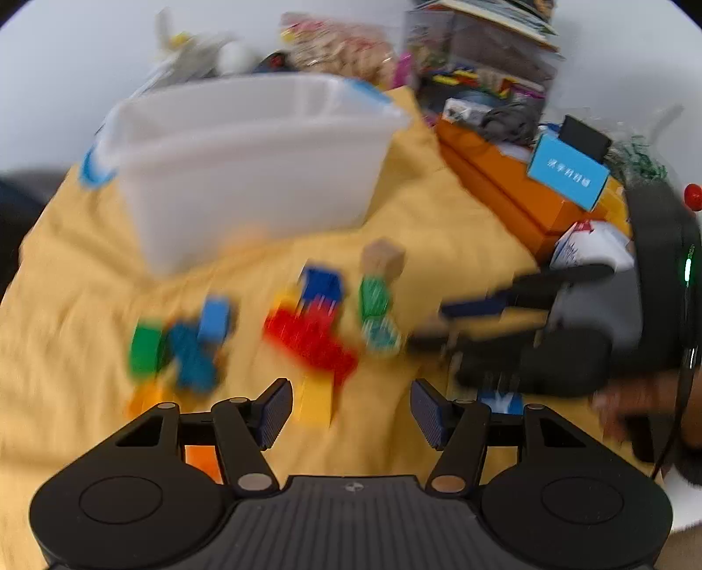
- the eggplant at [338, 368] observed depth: eggplant not visible
- viewer distance to the yellow brick at [315, 401]: 8 inches
- orange box position in the image: [504, 184]
